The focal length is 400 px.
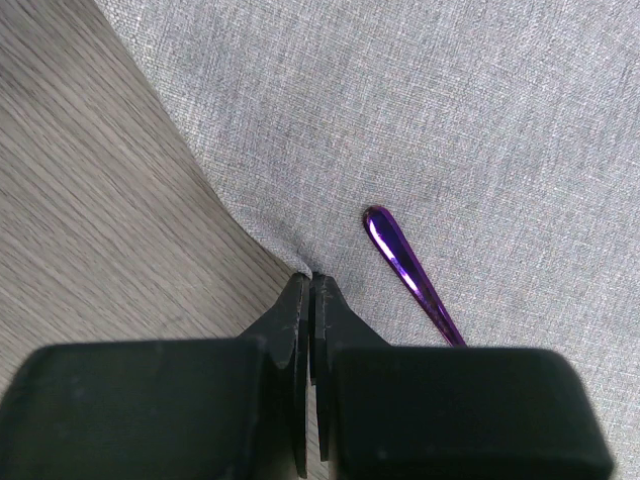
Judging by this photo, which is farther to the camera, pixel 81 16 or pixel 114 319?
pixel 114 319

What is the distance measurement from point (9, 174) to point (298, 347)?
4.72 inches

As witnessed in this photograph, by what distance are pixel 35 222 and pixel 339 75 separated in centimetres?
11.6

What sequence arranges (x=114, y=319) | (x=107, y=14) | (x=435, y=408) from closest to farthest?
(x=435, y=408) < (x=107, y=14) < (x=114, y=319)

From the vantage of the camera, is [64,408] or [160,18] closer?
[64,408]

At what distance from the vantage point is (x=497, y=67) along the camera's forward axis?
14.4 cm

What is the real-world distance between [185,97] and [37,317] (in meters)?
0.10

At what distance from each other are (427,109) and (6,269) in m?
0.16

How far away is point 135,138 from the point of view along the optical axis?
13.4cm

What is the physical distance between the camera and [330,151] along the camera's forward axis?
143 millimetres

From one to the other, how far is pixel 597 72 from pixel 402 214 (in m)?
0.09

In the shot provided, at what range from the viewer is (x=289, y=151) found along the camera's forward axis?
0.461 feet

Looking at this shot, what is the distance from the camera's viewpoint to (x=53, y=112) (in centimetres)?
12.9

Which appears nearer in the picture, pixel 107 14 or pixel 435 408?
pixel 435 408

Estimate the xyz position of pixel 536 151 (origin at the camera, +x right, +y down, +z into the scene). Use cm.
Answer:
(8.4, -3.5, 15.2)

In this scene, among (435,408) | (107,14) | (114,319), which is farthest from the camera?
(114,319)

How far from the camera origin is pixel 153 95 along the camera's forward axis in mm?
132

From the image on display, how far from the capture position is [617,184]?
0.518 ft

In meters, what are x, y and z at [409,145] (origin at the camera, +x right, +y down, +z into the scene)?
(0.033, -0.035, 0.146)

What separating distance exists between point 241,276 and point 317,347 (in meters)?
0.07

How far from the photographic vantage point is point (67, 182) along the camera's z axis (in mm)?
134

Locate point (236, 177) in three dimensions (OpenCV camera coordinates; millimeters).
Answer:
(-29, -22, 138)

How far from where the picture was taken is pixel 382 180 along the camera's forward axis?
0.483 ft
